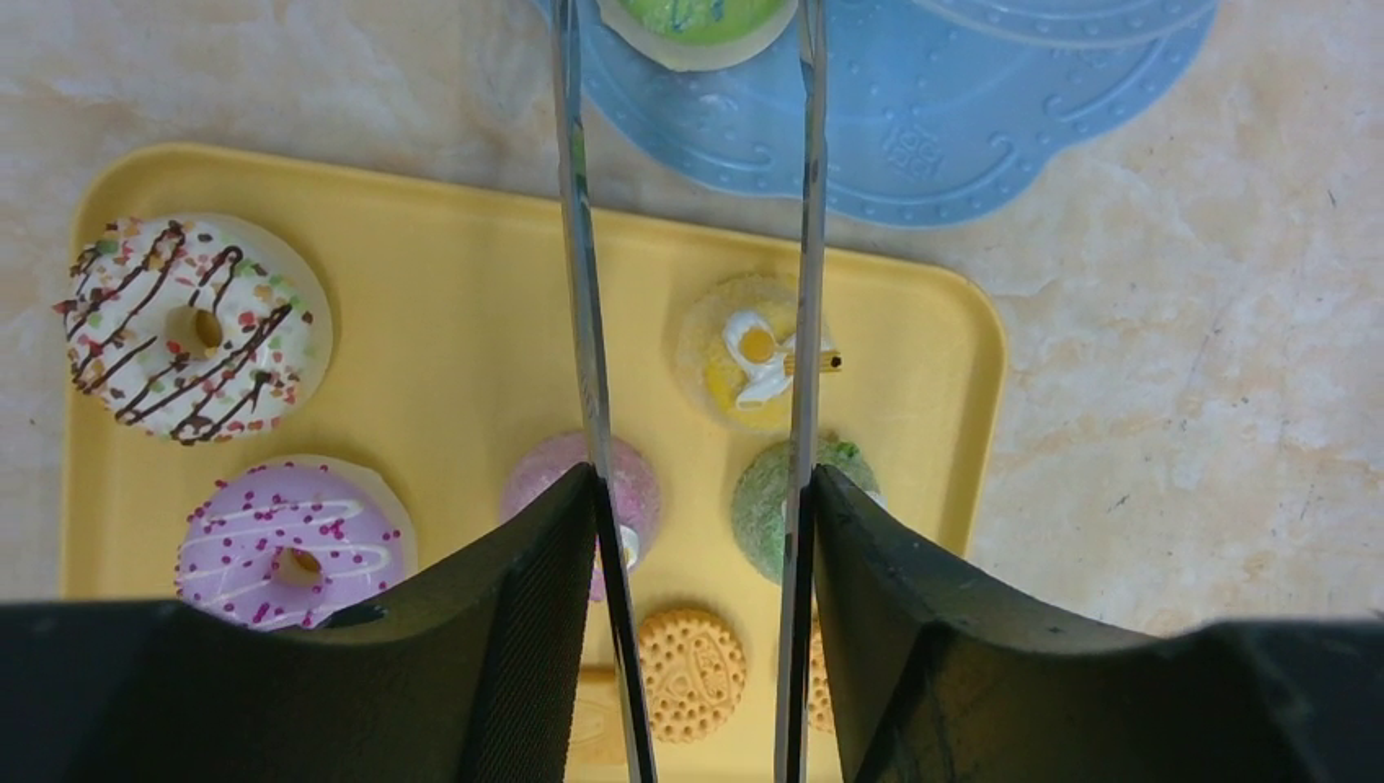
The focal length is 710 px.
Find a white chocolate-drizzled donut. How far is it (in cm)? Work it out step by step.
Pixel: (195, 310)
Opposite edges: (187, 216), (202, 441)
Span in the image = sqrt((202 - 187)**2 + (441 - 216)**2) = 225 px
Real span ~ 6.5 cm
Distance = focal length * real span / span in the image = 710 * 6.5 / 225 = 20.5 cm
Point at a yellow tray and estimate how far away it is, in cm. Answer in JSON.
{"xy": [434, 256], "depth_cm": 23.5}
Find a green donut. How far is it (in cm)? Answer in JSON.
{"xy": [761, 488], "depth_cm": 24.5}
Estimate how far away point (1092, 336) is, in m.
0.271
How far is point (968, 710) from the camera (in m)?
0.060
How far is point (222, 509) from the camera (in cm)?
21.0
